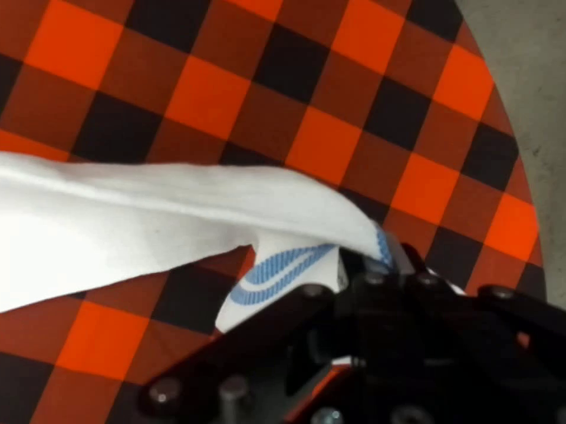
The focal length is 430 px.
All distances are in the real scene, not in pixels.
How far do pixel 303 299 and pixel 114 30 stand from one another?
8.46 inches

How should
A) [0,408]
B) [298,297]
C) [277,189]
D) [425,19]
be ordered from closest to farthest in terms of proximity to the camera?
[298,297] < [277,189] < [0,408] < [425,19]

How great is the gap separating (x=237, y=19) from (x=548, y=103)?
4.107 feet

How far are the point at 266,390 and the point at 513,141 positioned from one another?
290 millimetres

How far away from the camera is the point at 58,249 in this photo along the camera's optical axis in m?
0.24

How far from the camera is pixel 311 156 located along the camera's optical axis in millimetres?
281

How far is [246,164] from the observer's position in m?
0.27

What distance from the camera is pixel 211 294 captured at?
274mm

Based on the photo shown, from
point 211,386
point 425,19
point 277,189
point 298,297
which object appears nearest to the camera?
point 211,386

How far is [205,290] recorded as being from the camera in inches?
10.75

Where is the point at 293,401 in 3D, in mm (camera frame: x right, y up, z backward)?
(3, -49, -112)

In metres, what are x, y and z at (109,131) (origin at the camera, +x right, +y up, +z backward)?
(-0.101, 0.047, -0.256)

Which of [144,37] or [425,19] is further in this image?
[425,19]

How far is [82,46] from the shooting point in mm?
251

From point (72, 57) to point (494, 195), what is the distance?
29.1cm

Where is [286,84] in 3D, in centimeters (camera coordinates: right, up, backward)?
(0.2, 8.1, -27.5)

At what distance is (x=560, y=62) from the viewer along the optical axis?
1222mm

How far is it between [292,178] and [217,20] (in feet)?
0.47

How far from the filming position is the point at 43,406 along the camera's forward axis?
259mm

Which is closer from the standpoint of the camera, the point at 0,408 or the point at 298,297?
the point at 298,297

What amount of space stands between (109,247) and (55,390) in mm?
97

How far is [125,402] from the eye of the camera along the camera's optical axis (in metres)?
0.27

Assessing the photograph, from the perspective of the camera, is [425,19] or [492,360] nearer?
[492,360]
